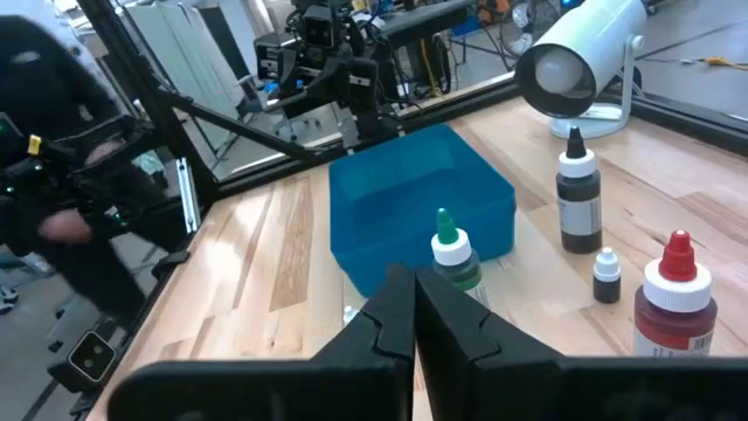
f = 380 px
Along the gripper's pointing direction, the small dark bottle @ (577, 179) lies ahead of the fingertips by 20.8 centimeters.
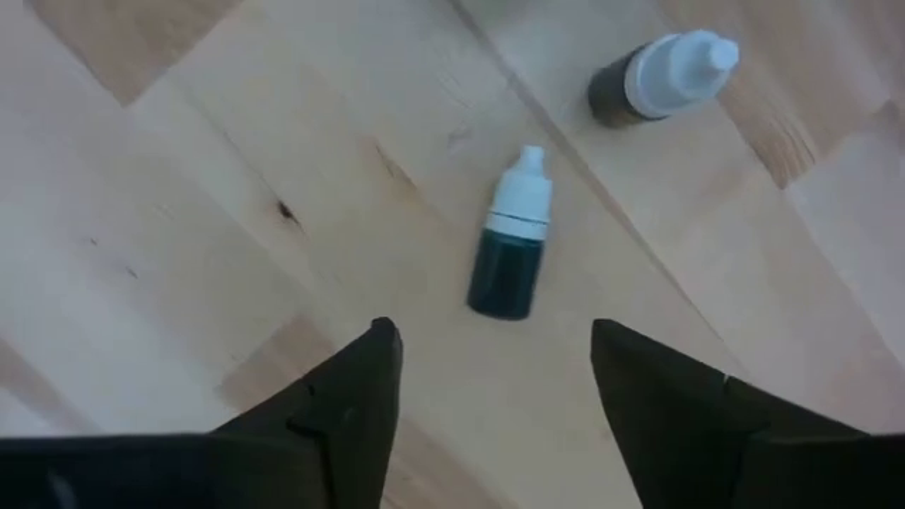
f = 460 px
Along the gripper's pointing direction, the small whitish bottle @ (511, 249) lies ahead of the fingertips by 2.8 centimeters.
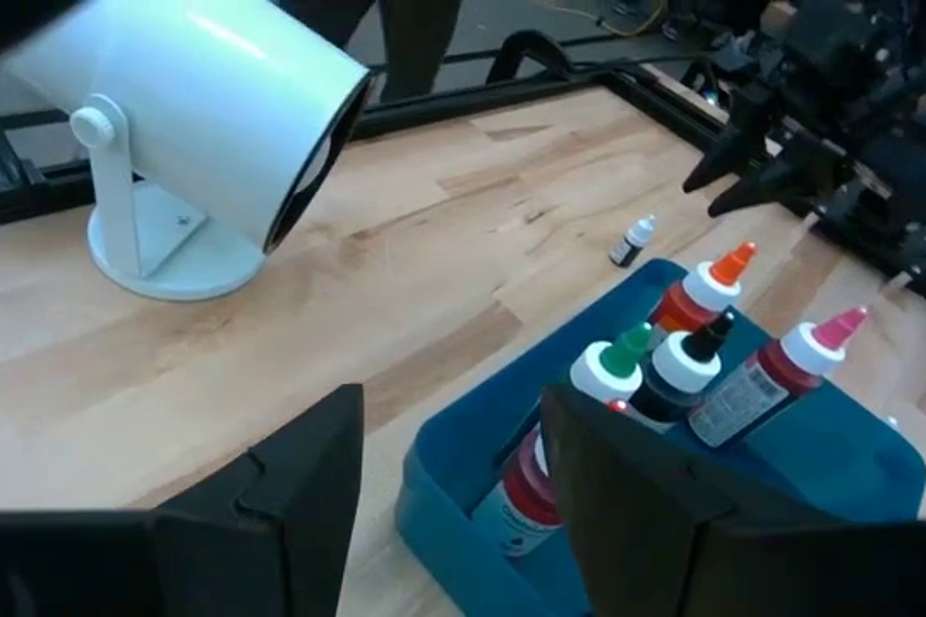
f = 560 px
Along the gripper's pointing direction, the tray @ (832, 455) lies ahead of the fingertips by 19.3 centimeters.
